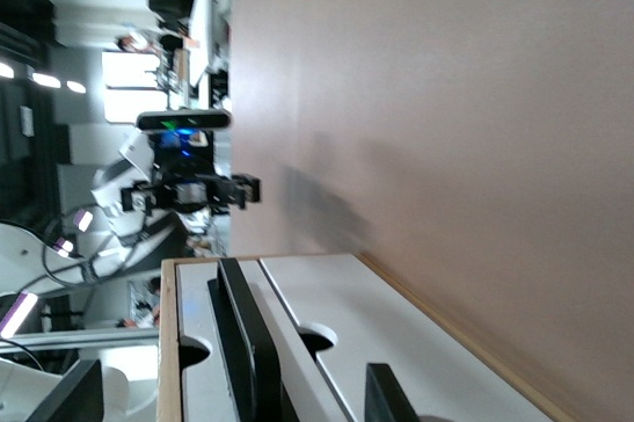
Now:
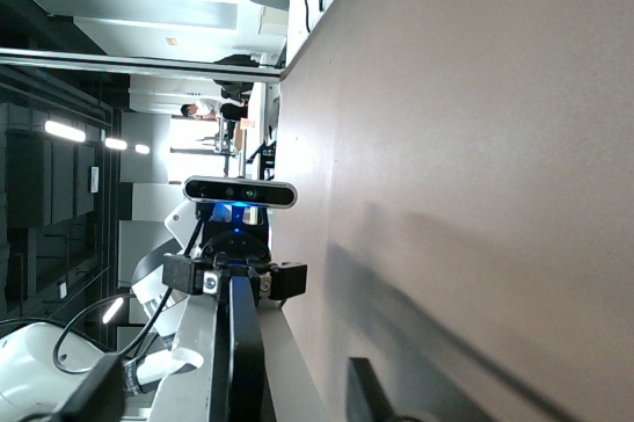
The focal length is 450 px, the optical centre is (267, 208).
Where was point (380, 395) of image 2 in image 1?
on the gripper
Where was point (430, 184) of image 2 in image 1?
out of view
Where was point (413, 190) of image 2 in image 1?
out of view
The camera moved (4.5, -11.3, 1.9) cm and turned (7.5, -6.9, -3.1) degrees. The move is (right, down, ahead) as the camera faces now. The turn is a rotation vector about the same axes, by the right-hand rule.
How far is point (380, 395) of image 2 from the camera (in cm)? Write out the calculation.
Match in image 1: it moves with the camera, so can't triangulate
Estimated depth ≈ 12.3 cm
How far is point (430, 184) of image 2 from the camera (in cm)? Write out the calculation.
Match in image 1: out of view, so can't triangulate
Estimated depth ≈ 35.0 cm
